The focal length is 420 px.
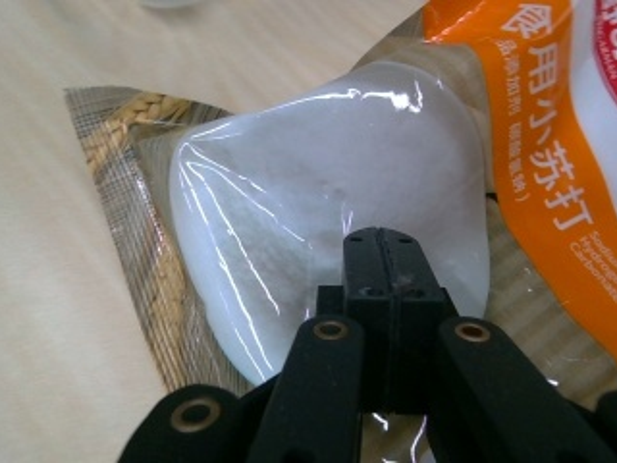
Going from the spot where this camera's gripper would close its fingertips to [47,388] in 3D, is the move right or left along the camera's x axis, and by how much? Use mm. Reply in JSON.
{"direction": "left", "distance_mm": 92}

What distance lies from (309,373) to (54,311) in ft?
0.355

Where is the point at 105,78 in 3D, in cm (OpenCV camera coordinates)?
(-7.6, -5.8, 16.2)

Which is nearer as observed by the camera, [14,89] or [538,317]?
[538,317]

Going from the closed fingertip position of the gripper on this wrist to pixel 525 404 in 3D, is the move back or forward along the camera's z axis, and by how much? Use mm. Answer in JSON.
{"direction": "back", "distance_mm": 61}

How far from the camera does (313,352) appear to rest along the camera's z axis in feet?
0.206

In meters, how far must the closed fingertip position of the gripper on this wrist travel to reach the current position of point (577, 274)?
0.078

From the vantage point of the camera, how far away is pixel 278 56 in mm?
162

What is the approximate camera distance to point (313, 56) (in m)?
0.161

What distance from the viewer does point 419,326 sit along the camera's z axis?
0.073m

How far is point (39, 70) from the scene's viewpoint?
16.5 cm

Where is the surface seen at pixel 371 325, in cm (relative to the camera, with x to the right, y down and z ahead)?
(1.1, 1.7, 7.4)

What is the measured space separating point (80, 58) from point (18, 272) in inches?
3.32

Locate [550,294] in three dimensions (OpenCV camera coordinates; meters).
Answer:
(0.079, 0.020, 0.131)

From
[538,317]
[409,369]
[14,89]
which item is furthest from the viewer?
[14,89]

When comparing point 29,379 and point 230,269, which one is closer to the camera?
point 230,269

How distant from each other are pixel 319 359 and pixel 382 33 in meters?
0.143

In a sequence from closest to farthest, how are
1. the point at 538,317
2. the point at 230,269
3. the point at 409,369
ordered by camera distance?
the point at 409,369 → the point at 230,269 → the point at 538,317

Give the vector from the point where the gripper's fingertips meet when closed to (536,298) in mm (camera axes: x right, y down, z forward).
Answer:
(54, 14, 13)

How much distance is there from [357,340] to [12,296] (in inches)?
4.82

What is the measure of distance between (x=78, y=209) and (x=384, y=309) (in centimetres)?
11.7

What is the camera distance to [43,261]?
139 mm

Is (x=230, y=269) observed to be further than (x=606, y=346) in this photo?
No

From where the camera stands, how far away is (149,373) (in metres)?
0.125

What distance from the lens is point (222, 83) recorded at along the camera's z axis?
158 mm

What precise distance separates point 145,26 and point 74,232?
0.087 m

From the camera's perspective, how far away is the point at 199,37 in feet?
0.546
